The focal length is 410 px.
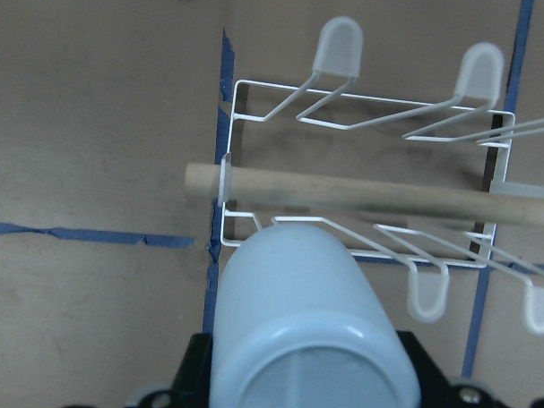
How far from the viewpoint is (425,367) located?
12.6 cm

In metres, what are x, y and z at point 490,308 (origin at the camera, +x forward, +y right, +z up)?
(0.368, 0.195, -0.093)

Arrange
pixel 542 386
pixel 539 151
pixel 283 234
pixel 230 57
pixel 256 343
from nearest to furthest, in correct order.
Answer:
pixel 256 343
pixel 283 234
pixel 230 57
pixel 539 151
pixel 542 386

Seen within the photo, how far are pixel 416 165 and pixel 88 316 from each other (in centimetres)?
30.3

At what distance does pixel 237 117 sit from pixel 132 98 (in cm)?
8.4

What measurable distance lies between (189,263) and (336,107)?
0.18m

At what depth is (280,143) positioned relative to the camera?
0.34 metres

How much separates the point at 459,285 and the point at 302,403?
0.30m

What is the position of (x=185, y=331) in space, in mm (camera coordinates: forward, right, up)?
(357, -75, -110)

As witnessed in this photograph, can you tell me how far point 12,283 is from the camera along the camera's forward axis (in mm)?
343

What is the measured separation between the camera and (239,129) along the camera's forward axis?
0.33 metres

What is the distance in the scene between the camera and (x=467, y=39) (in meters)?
0.33

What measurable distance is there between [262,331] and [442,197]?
0.348 feet

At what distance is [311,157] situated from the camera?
33.9 cm

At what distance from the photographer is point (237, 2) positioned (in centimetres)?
31.8

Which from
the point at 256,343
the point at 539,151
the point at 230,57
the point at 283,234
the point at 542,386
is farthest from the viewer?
the point at 542,386

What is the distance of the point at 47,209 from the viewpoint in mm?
335

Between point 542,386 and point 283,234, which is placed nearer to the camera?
point 283,234

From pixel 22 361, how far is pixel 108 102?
23.3 cm

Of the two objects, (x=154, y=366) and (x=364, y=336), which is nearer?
(x=364, y=336)

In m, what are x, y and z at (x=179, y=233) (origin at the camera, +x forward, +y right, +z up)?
(0.344, -0.076, -0.025)

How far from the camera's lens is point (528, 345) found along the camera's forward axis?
37.6 cm
